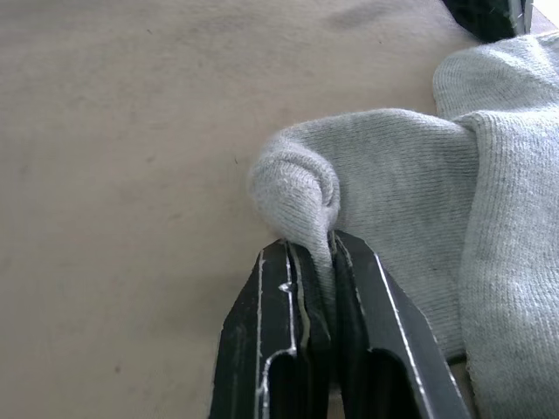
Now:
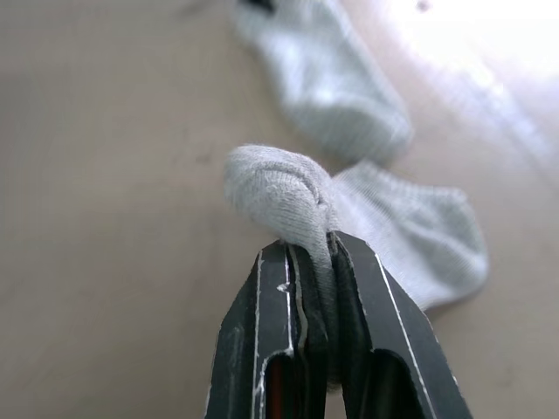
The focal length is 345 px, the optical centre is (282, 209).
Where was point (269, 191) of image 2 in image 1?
moved
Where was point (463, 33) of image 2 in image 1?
out of view
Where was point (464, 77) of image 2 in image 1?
out of view
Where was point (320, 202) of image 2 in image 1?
moved
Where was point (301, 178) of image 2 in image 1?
moved
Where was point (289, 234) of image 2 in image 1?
moved
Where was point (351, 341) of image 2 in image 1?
on the gripper
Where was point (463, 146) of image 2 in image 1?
out of view
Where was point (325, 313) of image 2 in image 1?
on the gripper
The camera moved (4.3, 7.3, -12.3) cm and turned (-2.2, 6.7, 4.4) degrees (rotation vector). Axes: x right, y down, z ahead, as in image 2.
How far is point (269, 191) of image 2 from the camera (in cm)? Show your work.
In image 1: it moved, so can't triangulate
Estimated depth ≈ 8.7 cm
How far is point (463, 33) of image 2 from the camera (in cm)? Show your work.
In image 1: out of view, so can't triangulate
Estimated depth ≈ 29.1 cm
